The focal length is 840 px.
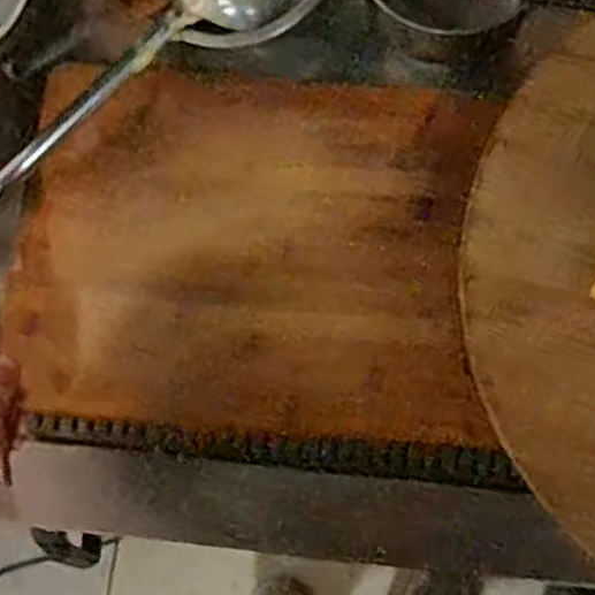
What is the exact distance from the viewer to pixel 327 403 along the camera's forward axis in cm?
73.4

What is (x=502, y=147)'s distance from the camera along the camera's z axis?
0.68m

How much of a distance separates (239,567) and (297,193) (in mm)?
926

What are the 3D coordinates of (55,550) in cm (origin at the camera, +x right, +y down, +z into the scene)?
(-37.1, 39.4, 137.0)

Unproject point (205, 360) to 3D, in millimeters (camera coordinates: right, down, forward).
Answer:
(-80, 56, 762)

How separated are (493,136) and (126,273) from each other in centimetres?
34.2

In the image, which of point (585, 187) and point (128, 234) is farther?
point (128, 234)

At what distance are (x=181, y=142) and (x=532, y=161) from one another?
310mm

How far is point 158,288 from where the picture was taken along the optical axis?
30.41 inches

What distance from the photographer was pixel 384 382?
0.72 m

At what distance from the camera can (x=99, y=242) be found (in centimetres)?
77.3

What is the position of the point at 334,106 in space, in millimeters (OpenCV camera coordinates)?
(34, -172, 761)

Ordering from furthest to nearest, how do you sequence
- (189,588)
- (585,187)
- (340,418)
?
1. (189,588)
2. (340,418)
3. (585,187)

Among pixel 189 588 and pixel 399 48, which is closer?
pixel 399 48

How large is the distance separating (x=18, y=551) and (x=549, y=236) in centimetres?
118.4

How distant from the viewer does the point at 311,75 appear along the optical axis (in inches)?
29.94

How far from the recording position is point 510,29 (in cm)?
71.8

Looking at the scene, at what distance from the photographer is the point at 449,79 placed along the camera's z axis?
0.74 meters

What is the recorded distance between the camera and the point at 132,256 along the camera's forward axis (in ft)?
2.54

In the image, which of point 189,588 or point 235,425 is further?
point 189,588

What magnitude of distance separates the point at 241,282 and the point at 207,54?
0.659 ft

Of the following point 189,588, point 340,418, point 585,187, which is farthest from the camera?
point 189,588

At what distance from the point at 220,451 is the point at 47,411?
15.0 cm
